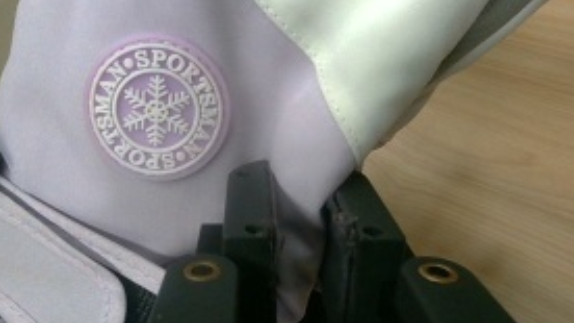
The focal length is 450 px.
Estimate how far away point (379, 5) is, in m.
0.085
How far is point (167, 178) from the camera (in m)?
0.099
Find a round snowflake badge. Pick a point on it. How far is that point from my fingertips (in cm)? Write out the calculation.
Where the fingertips would meet: pixel (284, 207), depth ≈ 11.2 cm
Round snowflake badge: pixel (159, 109), depth ≈ 9.4 cm
Forward = object depth - fingertip depth = 9.4 - 11.2 = -1.8 cm
Right of the fingertips ≈ -2.8 cm
Down from the fingertips ≈ -2.1 cm
Distance = √(forward² + right² + down²) = √((-1.8)² + (-2.8)² + (-2.1)²) = 3.9 cm
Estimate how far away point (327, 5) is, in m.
0.089
